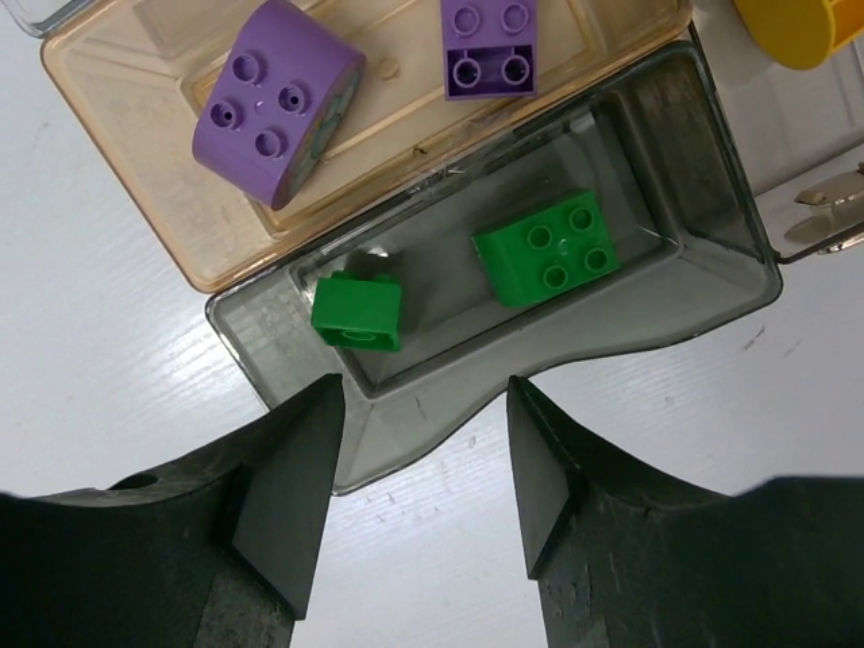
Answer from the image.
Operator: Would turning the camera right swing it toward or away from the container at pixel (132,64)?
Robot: away from
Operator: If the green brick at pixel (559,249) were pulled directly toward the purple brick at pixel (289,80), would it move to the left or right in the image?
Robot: left
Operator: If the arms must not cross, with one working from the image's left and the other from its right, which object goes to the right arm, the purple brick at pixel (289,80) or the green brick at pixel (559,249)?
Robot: the green brick
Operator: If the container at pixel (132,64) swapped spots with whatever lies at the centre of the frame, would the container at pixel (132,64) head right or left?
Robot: right
